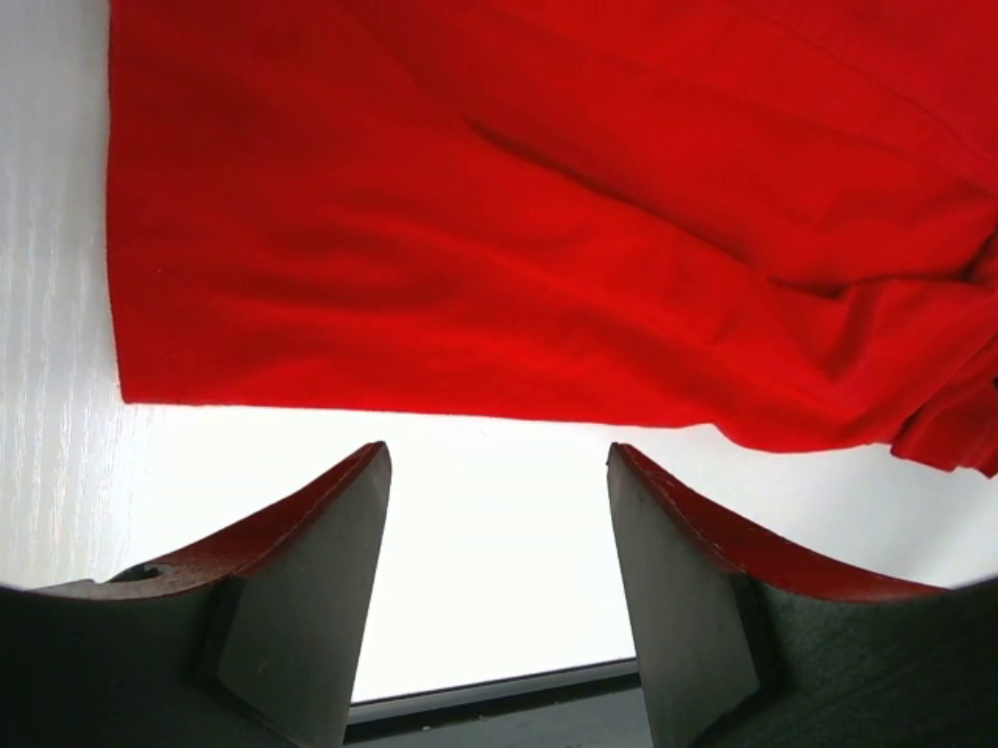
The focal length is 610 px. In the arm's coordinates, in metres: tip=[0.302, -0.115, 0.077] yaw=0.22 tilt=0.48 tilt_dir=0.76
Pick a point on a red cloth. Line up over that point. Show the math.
Red cloth: pixel (629, 211)
Spot straight below the gripper: (425, 338)
Gap right in the picture ≈ 0.071 m
Gap up in the picture ≈ 0.030 m
Picture right, in the arm's axes = (cos(yaw), sin(yaw)) = (cos(0.22), sin(0.22)) = (0.976, 0.218)
Picture up, in the arm's axes = (-sin(yaw), cos(yaw)) = (-0.218, 0.976)
Move = gap right · picture right + gap up · picture up = 0.071 · (0.976, 0.218) + 0.030 · (-0.218, 0.976) = (0.063, 0.045) m
Goal = tip + move = (0.302, -0.115) + (0.063, 0.045) = (0.365, -0.070) m
Distance to move = √(0.063² + 0.045²) = 0.077 m
Already lined up (within 0.02 m)? 0.077 ≥ 0.02, so no
